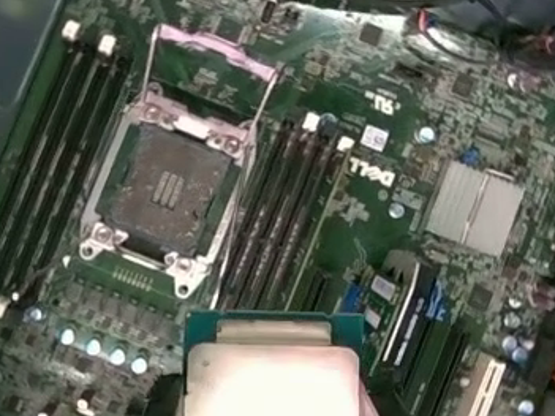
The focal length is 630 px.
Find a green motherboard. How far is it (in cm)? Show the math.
Location: (226, 146)
Edges: (4, 149), (525, 362)
Size in the image = sqrt((525 - 4)^2 + (362 - 149)^2) = 563 px
True size: about 30.7 cm
Distance = focal length * true size / size in the image = 630 * 30.7 / 563 = 34.4 cm
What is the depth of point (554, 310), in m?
0.337
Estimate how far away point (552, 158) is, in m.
0.350
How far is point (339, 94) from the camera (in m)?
0.349
